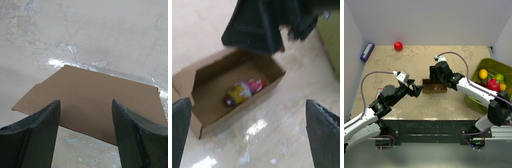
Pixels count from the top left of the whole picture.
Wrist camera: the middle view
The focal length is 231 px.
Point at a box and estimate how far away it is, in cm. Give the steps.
Position in the image: (206, 87)
Opposite edges: (208, 56), (243, 109)
Apparent size = √((243 - 208)² + (109 - 56)²) = 64 px
Real size ≈ 10.5 cm
Depth = focal length × real size / apparent size = 231 × 10.5 / 64 = 37.9 cm
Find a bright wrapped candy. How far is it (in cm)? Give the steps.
Position in the image: (244, 91)
Opposite edges: (226, 101), (260, 79)
Apparent size = √((260 - 226)² + (101 - 79)²) = 40 px
Real size ≈ 7.2 cm
Depth = focal length × real size / apparent size = 231 × 7.2 / 40 = 41.6 cm
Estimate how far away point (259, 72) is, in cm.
46.6
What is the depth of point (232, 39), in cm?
25.7
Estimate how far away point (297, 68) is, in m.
0.50
